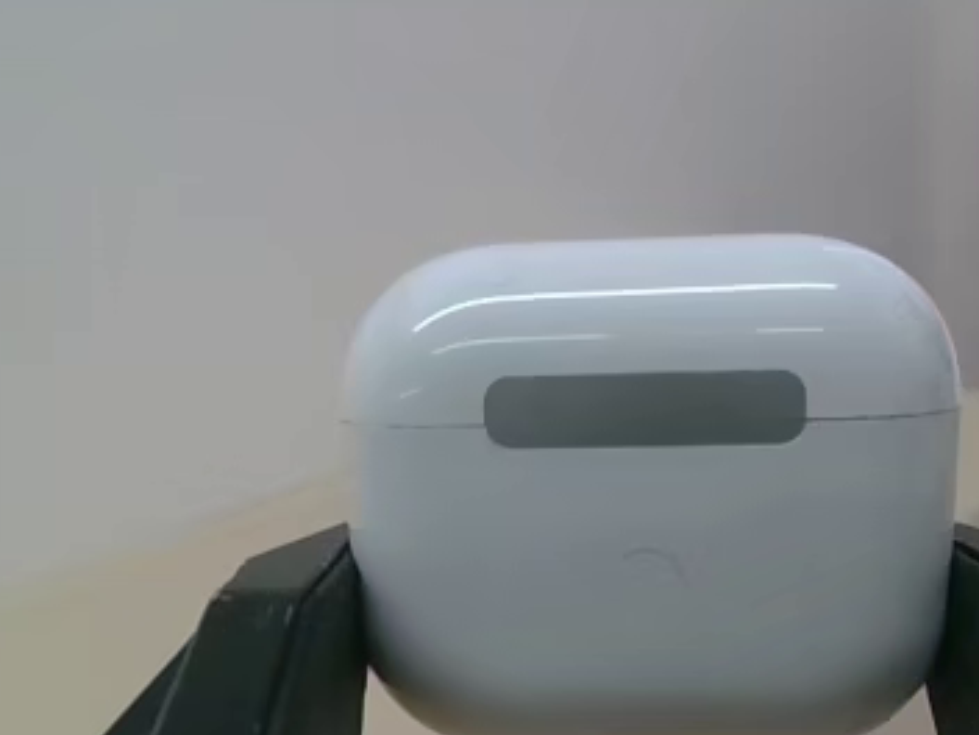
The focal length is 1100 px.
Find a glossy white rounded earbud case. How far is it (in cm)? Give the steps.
Position in the image: (654, 463)
Opposite edges: (354, 492), (952, 492)
Size in the image = 952 - 354 = 598 px
True size ≈ 4.7 cm
Distance = focal length × true size / size in the image = 1100 × 4.7 / 598 = 8.6 cm
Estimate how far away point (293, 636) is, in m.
0.077
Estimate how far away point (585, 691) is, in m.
0.089
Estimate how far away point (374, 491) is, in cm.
8.7
